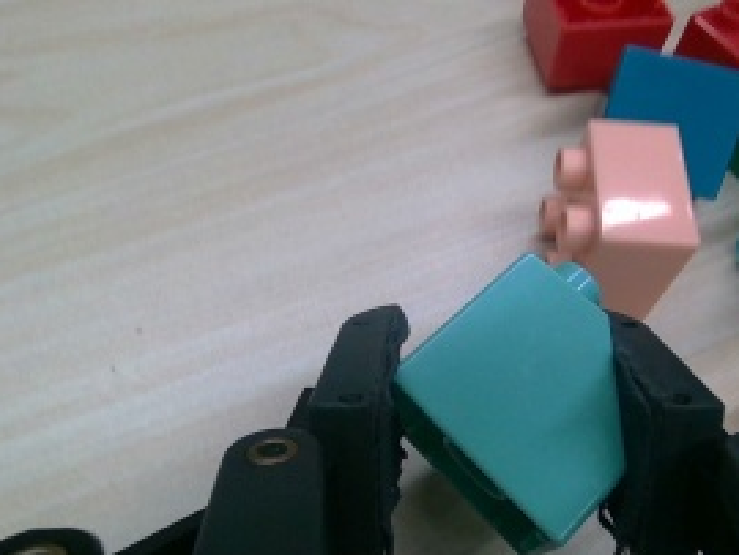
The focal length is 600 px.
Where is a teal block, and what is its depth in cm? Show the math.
Location: (507, 397)
Edge pixels: (458, 312), (614, 485)
Span in pixels = sqrt((614 - 458)**2 + (485 - 312)**2) = 233 px
True span ~ 3.2 cm
Depth = focal length * true span / span in pixels = 600 * 3.2 / 233 = 8.2 cm
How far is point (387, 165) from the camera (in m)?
0.16
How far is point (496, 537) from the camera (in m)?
0.12
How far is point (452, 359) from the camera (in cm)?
8.6
